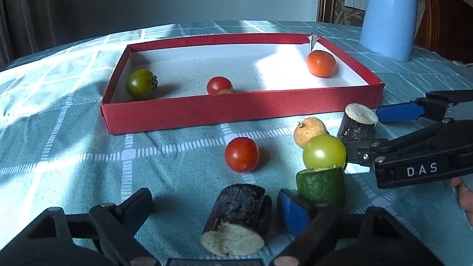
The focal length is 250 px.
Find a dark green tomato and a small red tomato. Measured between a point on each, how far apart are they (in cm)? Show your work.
Dark green tomato: at (139, 83), depth ≈ 24.9 cm
Small red tomato: at (218, 85), depth ≈ 24.8 cm
Difference in the image plane ≈ 8.4 cm
Depth difference = 24.9 − 24.8 = 0.1 cm
Distance = √(difference in the image plane² + depth difference²) = √(8.4² + 0.1²) = 8.4 cm
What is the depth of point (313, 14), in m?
0.961
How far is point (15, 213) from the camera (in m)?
0.138
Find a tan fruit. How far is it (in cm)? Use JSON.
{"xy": [310, 131], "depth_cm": 18.9}
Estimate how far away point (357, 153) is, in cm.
16.3
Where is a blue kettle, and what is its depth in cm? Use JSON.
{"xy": [389, 11], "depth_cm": 40.6}
